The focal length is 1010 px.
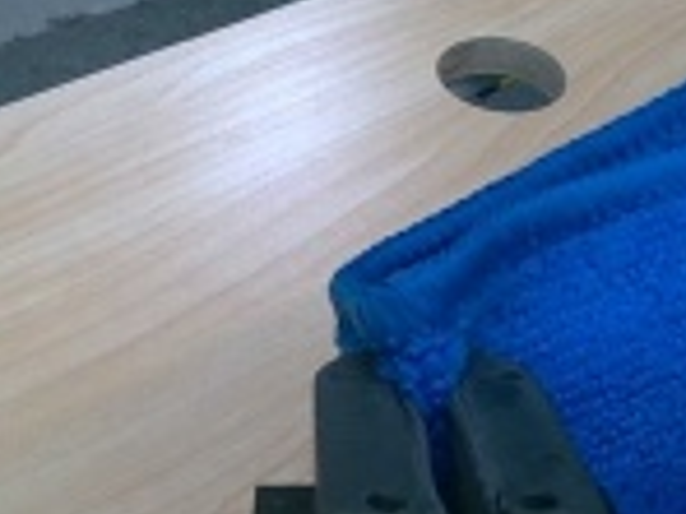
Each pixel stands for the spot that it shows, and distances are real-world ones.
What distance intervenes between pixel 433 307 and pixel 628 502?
29 mm

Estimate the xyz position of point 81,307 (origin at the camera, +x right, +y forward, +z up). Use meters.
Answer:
(-0.079, 0.300, -0.016)

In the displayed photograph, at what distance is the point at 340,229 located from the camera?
1.084ft

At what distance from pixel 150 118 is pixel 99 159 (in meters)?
0.028

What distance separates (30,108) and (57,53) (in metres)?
1.083

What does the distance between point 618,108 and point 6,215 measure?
223 millimetres

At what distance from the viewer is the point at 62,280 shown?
0.308m

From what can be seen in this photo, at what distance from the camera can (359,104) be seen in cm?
38.0

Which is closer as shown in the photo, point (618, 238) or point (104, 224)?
point (618, 238)

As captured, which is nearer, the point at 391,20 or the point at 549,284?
the point at 549,284

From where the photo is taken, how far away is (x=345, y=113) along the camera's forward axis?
37.5cm

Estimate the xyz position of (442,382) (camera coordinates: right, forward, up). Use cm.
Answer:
(0.9, 9.6, -1.2)

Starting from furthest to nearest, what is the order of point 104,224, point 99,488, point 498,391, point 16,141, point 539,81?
point 539,81 > point 16,141 > point 104,224 > point 99,488 > point 498,391

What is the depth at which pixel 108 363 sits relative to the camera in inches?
11.20

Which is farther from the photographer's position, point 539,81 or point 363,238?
point 539,81

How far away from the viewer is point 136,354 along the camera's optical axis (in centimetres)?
28.8

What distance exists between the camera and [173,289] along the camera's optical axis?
30.7cm

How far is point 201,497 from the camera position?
254 mm

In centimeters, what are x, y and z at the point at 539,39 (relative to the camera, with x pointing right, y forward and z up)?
(7.8, 41.7, 8.6)

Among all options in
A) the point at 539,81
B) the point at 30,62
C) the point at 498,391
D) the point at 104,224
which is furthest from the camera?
the point at 30,62

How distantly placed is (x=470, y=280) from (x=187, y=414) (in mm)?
184

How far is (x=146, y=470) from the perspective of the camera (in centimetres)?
25.9
